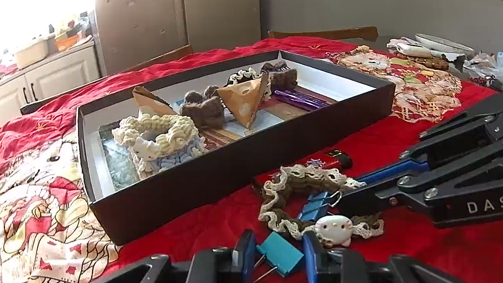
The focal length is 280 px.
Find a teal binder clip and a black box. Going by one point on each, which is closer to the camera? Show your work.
Teal binder clip: pixel (281, 257), depth ≈ 15.0 cm
Black box: pixel (240, 171), depth ≈ 20.4 cm
Comparison: 15.0 < 20.4
Answer: teal binder clip
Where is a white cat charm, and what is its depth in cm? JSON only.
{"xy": [333, 230], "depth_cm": 15.3}
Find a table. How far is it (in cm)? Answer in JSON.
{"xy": [452, 262], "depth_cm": 14.4}
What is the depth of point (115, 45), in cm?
105.8
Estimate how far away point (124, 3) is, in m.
0.983
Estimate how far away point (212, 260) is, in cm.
9.5
